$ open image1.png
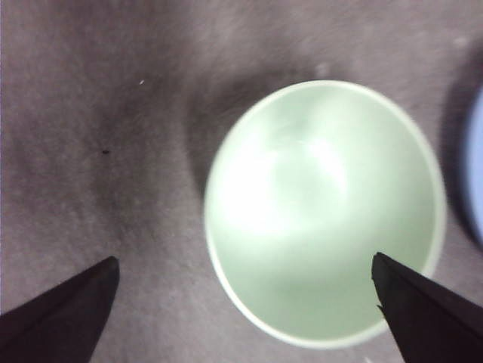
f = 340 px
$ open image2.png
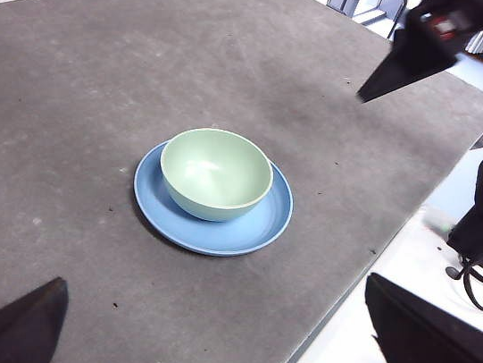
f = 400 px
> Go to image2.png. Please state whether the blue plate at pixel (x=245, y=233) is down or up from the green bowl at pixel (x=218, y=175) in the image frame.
down
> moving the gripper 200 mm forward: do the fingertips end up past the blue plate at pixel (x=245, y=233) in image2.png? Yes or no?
no
